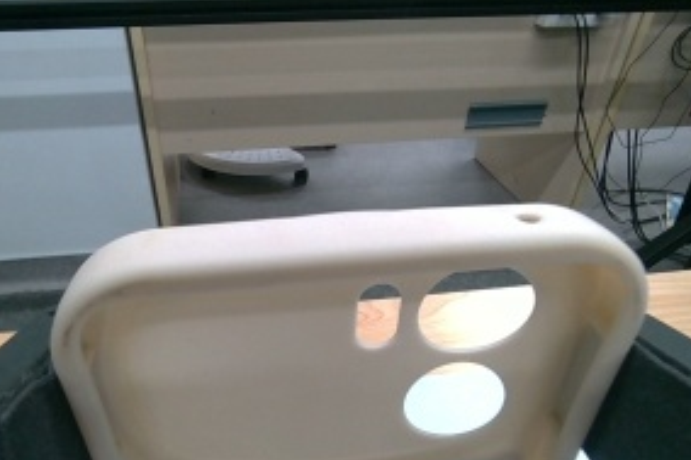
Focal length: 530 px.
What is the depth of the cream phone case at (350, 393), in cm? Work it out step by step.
Actual size ≈ 8.1 cm
Edges: (66, 393), (607, 393)
Size in pixels = 607 - 66 = 541 px
Distance = focal length · actual size / size in pixels = 530 · 8.1 / 541 = 7.9 cm
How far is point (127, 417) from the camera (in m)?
0.081
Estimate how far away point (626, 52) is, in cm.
129.3
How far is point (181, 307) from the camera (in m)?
0.073
